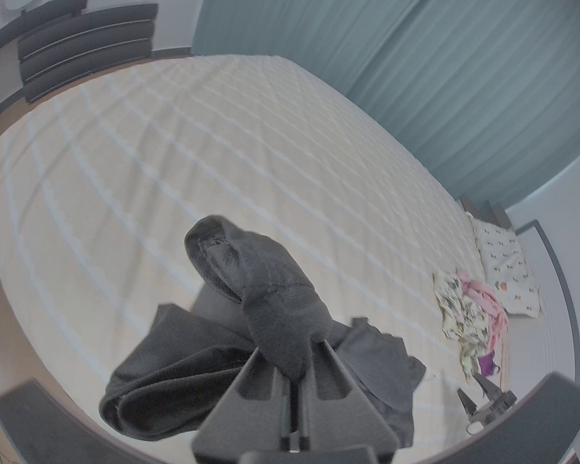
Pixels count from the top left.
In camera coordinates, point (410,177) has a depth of 0.729 metres.
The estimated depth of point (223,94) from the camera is 0.435 metres.
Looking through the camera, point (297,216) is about 0.336 metres away.
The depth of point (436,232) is 0.593 metres.
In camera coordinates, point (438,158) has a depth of 1.155 metres.
